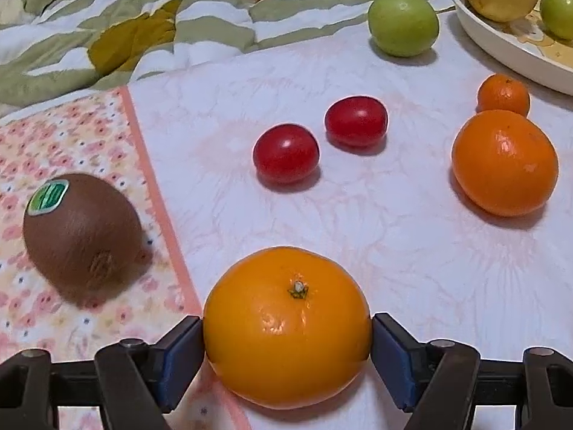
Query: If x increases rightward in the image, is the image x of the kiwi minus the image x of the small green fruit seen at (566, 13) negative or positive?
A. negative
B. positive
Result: A.
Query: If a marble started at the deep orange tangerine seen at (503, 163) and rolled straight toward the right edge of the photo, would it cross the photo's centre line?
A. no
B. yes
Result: A.
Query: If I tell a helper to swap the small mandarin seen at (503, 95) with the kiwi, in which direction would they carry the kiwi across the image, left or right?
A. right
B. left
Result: A.
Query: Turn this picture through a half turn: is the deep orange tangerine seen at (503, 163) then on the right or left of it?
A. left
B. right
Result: A.
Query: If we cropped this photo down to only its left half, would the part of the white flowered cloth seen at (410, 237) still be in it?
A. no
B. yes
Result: A.
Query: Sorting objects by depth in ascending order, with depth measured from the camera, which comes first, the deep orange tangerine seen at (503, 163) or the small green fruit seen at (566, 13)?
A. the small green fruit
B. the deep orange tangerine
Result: B.
